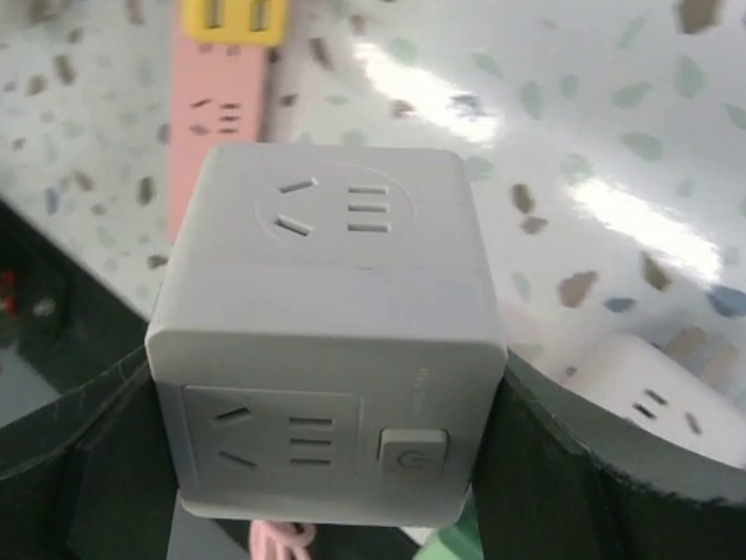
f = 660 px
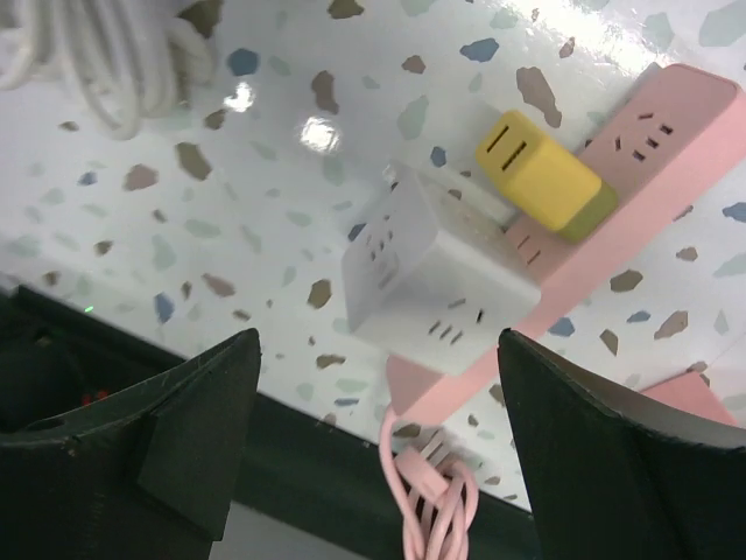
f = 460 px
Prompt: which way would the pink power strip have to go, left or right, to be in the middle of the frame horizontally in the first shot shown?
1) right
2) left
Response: 1

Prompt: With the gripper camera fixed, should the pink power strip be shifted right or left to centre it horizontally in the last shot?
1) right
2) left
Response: 2

